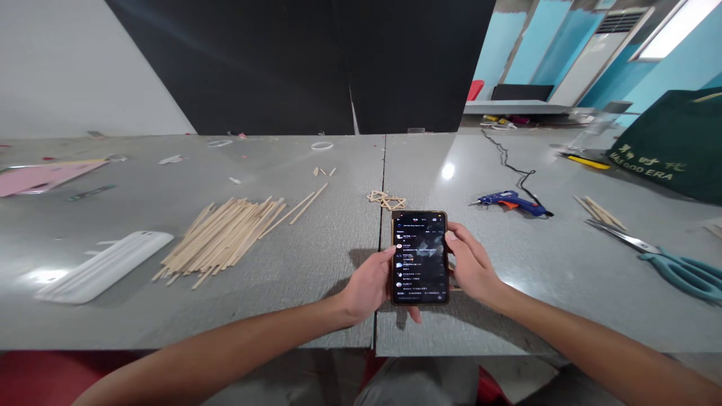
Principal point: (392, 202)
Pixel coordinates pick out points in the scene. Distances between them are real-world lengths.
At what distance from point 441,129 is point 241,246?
0.893 metres

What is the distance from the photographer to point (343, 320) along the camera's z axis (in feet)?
0.701

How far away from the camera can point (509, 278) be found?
302 millimetres

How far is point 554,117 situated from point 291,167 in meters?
1.341

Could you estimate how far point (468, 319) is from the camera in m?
0.256

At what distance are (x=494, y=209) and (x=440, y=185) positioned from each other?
15.9 cm

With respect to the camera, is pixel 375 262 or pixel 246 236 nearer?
pixel 375 262

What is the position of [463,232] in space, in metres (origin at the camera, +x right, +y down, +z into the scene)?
(0.098, 0.055, 0.255)

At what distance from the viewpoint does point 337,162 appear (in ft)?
2.056

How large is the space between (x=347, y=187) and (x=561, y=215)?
0.533 m

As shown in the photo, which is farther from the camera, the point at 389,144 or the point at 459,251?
the point at 389,144

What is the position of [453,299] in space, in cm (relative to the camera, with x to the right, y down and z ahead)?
(9.2, 19.5, 27.9)

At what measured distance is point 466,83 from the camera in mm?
691

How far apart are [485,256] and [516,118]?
44.62 inches

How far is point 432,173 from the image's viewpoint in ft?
1.867

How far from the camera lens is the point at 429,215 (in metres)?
0.260

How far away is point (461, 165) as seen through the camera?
0.605 metres

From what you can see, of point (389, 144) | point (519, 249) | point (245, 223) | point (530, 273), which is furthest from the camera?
point (389, 144)

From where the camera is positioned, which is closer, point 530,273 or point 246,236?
point 530,273

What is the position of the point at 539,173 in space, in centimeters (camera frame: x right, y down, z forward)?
(45.4, -11.6, 56.9)

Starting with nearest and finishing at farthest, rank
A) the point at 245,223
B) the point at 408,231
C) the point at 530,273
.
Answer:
the point at 408,231 < the point at 530,273 < the point at 245,223

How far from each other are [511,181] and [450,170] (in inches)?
6.99

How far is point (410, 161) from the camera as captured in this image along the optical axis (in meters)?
0.633
